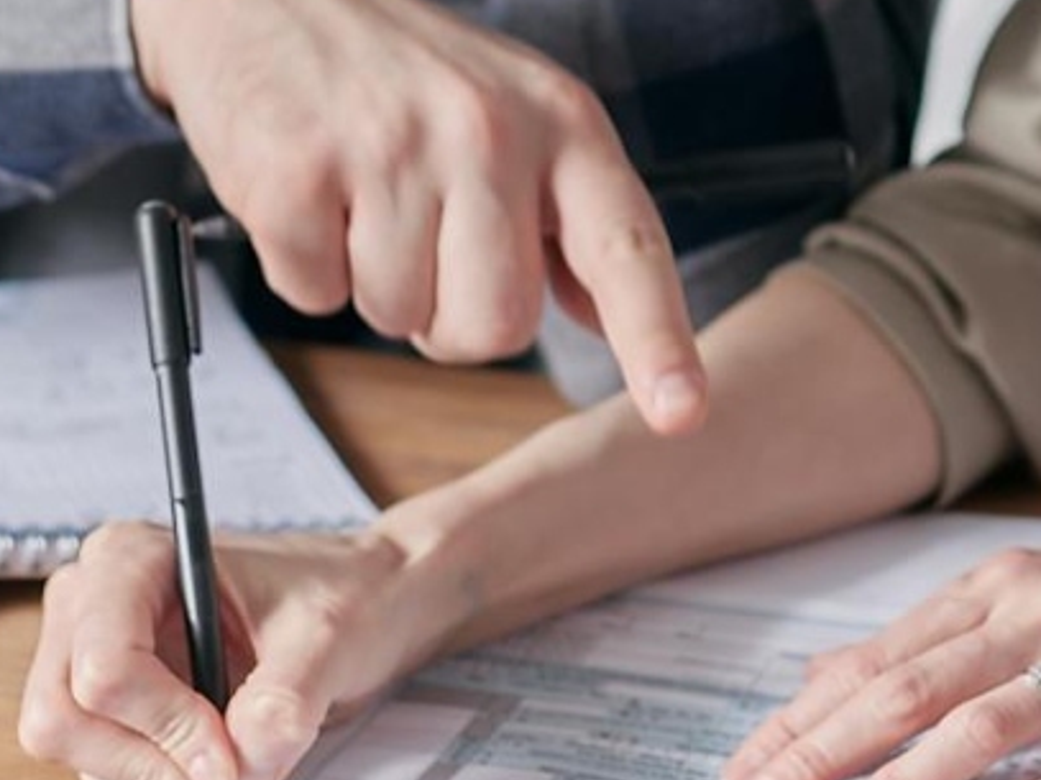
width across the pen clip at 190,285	0.3cm
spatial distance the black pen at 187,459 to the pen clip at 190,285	4.4cm
